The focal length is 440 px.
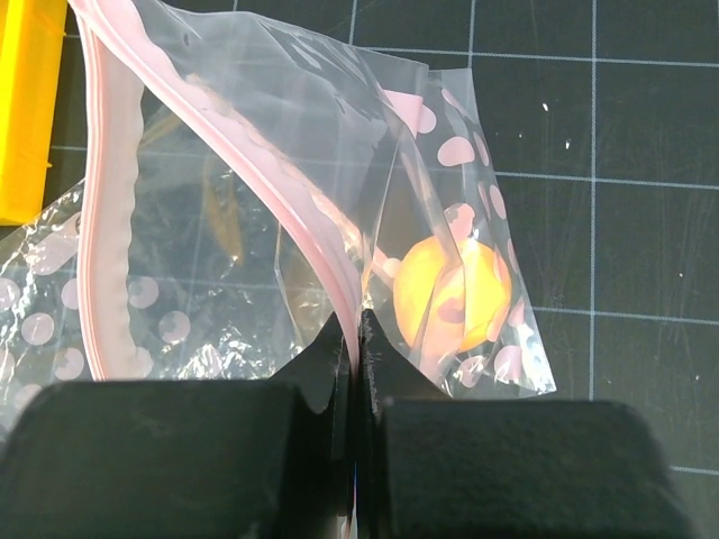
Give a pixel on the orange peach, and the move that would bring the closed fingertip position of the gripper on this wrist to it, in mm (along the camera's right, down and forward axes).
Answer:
[449, 294], offset (67, 1, 169)

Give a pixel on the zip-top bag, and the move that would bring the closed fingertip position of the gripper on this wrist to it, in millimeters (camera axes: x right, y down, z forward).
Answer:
(282,147), offset (-60, -115, 204)

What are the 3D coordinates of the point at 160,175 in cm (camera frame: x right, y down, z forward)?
(-16.3, -7.6, 35.6)

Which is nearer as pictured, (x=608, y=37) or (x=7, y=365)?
(x=7, y=365)

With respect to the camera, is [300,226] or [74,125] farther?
[74,125]

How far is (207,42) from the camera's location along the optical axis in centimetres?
36.8

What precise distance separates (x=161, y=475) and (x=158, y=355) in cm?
35.1

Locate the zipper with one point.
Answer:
(114, 225)

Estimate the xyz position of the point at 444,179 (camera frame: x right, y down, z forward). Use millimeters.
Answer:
(66, -71, 348)

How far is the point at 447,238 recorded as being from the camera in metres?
0.332

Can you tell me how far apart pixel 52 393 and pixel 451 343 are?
296mm

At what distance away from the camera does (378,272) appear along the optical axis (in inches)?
13.21

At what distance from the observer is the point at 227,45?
0.367 metres

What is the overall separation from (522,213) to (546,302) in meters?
0.073

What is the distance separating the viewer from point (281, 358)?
13.45 inches

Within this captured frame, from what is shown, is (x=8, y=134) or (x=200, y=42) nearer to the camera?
(x=8, y=134)

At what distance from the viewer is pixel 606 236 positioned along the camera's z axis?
0.346 metres

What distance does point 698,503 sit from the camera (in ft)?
1.024

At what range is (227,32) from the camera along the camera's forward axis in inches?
14.64

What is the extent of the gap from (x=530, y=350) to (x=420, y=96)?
224 millimetres
